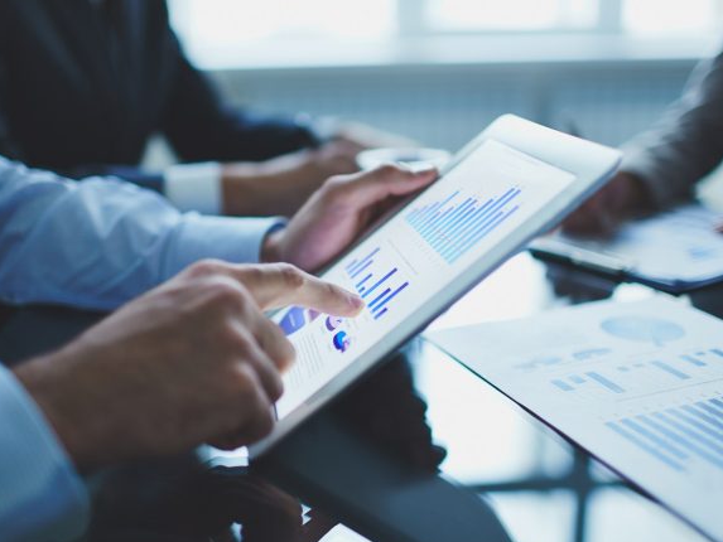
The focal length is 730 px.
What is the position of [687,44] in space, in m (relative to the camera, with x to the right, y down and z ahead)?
(1.15, -0.80, 2.60)

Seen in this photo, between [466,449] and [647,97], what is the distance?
2438mm

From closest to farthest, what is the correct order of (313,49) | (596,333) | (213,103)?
(596,333) → (213,103) → (313,49)

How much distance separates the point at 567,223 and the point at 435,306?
51cm

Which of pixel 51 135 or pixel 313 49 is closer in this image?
pixel 51 135

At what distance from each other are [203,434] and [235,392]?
3 cm

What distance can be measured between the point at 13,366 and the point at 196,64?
1246 mm

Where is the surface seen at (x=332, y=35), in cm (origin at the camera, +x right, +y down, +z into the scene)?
(-11, -88, 274)

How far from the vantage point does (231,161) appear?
1.52 m

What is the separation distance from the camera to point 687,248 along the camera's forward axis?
2.66 feet

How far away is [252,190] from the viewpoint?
1052mm

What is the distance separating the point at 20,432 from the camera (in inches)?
13.3

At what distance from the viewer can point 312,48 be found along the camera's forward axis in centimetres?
268

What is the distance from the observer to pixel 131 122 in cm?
132

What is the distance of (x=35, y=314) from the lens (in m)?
0.71

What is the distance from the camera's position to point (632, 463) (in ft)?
1.29

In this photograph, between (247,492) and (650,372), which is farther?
(650,372)

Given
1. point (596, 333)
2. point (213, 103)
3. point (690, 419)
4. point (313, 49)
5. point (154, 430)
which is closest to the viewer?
point (154, 430)

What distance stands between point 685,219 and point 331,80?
174cm

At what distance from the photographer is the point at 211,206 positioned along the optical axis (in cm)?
106

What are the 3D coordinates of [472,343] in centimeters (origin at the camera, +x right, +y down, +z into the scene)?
(9, 6, 58)

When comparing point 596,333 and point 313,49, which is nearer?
point 596,333

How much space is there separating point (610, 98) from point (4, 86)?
2065 mm
